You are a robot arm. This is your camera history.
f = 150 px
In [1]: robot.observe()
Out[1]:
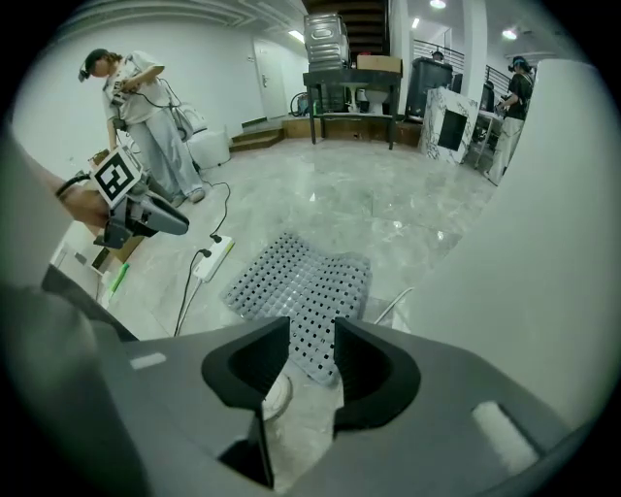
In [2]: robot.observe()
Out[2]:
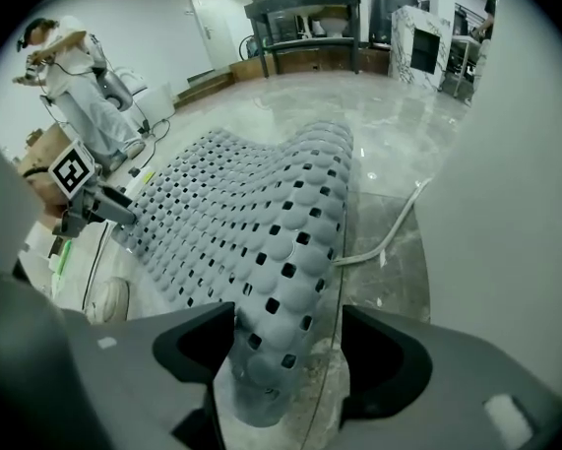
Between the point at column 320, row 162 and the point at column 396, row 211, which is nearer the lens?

The point at column 320, row 162 is nearer the lens.

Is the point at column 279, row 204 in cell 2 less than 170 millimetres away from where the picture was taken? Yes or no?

yes

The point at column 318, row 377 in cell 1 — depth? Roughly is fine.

Maybe 260 millimetres.

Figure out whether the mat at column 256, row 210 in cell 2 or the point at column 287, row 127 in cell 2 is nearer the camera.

The mat at column 256, row 210 in cell 2, I think.

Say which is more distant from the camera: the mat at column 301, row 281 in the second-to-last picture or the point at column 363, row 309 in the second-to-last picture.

the mat at column 301, row 281 in the second-to-last picture

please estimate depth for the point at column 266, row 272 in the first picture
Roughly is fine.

477 millimetres, roughly.

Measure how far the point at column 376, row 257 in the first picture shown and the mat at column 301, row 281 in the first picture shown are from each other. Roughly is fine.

Around 289 millimetres.

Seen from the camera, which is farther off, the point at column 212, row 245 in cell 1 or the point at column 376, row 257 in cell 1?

Farther: the point at column 212, row 245 in cell 1

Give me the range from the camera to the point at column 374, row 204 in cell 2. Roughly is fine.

Maybe 187 millimetres.

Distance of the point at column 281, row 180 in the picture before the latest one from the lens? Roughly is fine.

The point at column 281, row 180 in the picture before the latest one sits about 991 millimetres away.

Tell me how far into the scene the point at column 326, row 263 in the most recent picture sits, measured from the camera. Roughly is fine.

It's about 104 millimetres away.

